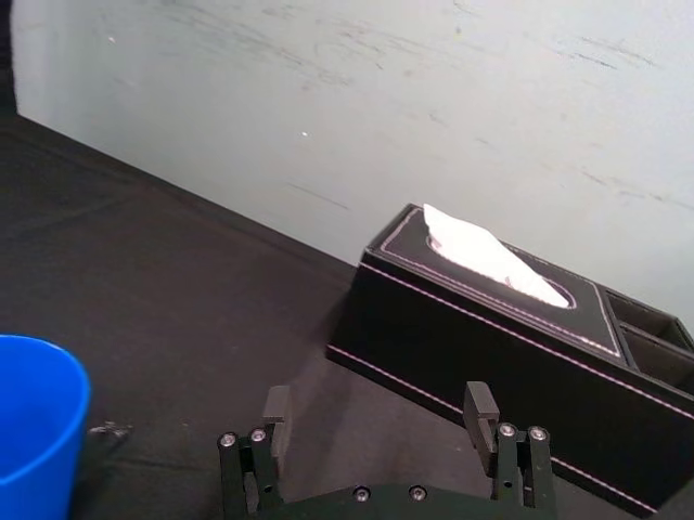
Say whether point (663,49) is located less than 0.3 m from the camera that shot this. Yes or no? no
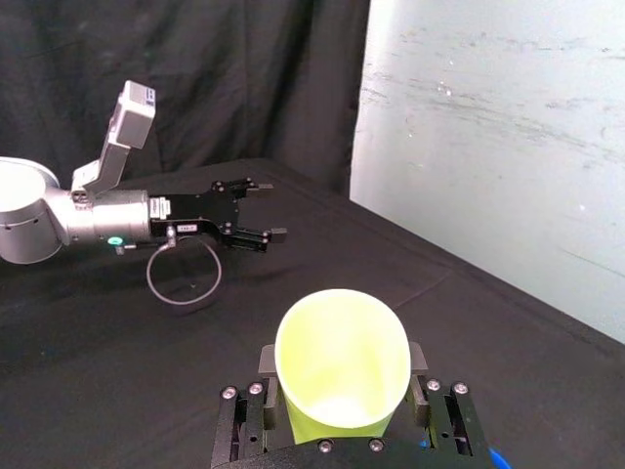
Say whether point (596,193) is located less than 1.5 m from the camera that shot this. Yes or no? yes
